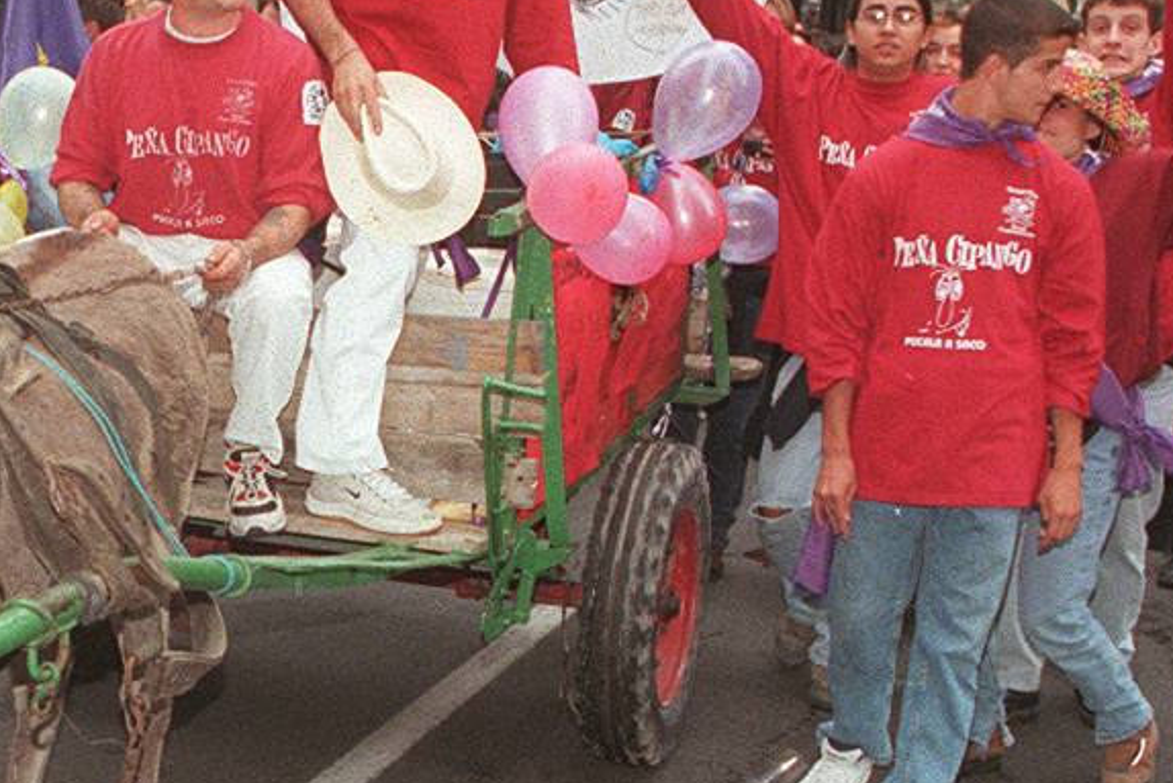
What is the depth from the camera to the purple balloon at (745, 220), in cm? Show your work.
Edges: (748, 184), (748, 266)
Real size across the line of sight: about 29.2 cm
Apparent size = 266 - 184 = 82 px
Focal length: about 1800 px
Depth = focal length * real size / apparent size = 1800 * 29.2 / 82 = 641.0 cm
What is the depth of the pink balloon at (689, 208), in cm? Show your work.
Edges: (674, 164), (706, 261)
Real size across the line of sight: about 28.8 cm
Apparent size = sqrt((706 - 674)^2 + (261 - 164)^2) = 102 px
Depth = focal length * real size / apparent size = 1800 * 28.8 / 102 = 508.2 cm
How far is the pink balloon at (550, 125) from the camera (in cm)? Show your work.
Edges: (498, 144), (590, 87)
Real size across the line of sight: about 28.1 cm
Apparent size = sqrt((590 - 498)^2 + (144 - 87)^2) = 108 px
Depth = focal length * real size / apparent size = 1800 * 28.1 / 108 = 468.3 cm
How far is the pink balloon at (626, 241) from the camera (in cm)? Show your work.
Edges: (663, 210), (601, 279)
Real size across the line of sight: about 24.5 cm
Apparent size = sqrt((663 - 601)^2 + (279 - 210)^2) = 93 px
Depth = focal length * real size / apparent size = 1800 * 24.5 / 93 = 474.2 cm
